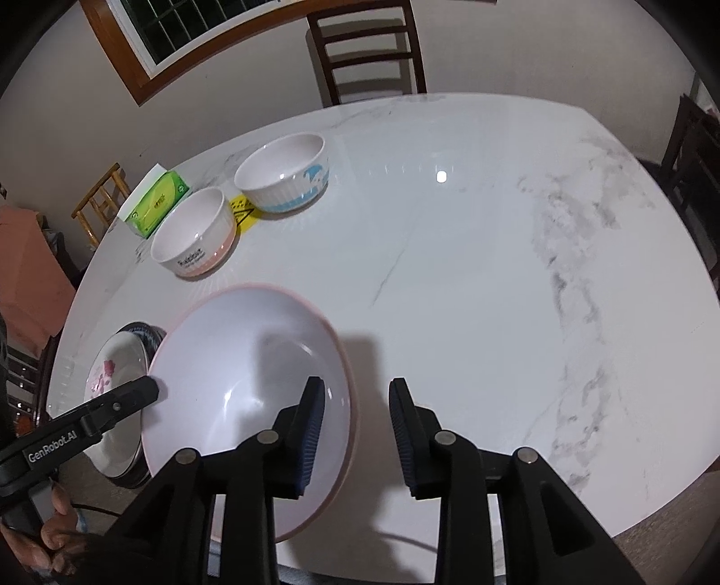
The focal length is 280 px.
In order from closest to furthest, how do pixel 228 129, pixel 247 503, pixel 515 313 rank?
pixel 247 503, pixel 515 313, pixel 228 129

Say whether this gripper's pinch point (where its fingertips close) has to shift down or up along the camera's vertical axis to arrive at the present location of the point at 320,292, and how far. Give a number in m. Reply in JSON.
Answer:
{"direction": "up", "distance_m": 0.053}

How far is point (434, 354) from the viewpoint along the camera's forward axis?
19.7cm

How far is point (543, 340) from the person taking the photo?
179 millimetres

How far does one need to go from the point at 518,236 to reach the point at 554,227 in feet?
0.16

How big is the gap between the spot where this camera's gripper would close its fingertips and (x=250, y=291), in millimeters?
89

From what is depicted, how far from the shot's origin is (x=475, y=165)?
0.28 meters

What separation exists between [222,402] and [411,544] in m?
0.17

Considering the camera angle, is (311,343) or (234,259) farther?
(234,259)

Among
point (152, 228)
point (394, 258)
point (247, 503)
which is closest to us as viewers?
point (247, 503)

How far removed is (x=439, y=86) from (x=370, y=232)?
102.5cm

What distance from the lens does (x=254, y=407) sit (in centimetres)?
18.7

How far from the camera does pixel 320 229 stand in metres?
0.28

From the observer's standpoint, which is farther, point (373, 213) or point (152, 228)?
point (152, 228)

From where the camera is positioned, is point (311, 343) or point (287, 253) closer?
point (311, 343)

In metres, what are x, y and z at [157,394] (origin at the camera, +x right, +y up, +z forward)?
(-0.134, -0.056, 0.146)

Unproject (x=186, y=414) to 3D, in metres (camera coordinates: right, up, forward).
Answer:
(-0.118, -0.072, 0.157)

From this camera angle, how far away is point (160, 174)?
388 millimetres

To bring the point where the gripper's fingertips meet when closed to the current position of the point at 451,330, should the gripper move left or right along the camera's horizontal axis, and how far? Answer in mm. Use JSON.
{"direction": "right", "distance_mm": 72}

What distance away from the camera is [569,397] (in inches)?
6.04

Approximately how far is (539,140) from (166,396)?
1.767 feet

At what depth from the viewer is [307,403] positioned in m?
0.10

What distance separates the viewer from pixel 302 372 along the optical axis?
0.18m

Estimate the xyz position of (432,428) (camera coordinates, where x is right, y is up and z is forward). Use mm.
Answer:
(26, -40, 86)

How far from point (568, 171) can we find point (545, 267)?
192mm

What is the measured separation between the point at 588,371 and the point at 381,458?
0.572 ft

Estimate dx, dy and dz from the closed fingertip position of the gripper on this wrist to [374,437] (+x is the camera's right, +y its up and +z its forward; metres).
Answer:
(0.012, -0.052, 0.051)
